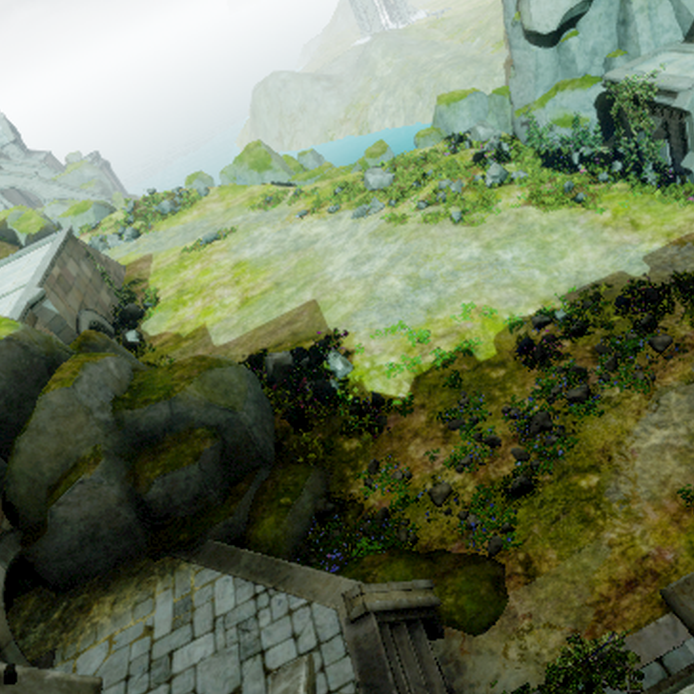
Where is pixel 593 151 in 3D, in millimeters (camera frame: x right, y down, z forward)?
(11572, -9170, 27146)

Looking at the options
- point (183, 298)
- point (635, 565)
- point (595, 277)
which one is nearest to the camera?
point (635, 565)

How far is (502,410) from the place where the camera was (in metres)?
17.7

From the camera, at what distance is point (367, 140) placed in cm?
6961

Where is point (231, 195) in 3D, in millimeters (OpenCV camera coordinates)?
(-8076, -10957, 43483)

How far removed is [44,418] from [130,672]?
268 inches

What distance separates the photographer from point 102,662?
1570cm

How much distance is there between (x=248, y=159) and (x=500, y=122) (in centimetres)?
1903

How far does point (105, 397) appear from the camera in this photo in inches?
703

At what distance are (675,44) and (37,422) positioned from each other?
27799 millimetres

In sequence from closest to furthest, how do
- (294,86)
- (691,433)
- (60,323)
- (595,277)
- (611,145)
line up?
(691,433) → (595,277) → (60,323) → (611,145) → (294,86)

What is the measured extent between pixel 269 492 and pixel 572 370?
373 inches

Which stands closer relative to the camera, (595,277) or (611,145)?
(595,277)

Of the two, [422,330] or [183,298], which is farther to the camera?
[183,298]

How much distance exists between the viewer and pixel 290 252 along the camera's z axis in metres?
30.8

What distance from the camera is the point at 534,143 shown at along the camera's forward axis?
29.6m

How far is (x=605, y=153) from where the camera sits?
2625 cm

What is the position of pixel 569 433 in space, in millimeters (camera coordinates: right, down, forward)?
(5960, 2258, 16067)

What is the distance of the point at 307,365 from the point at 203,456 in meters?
5.10

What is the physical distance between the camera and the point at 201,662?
568 inches

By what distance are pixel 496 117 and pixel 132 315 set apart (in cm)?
2251

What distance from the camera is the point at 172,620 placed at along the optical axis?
619 inches
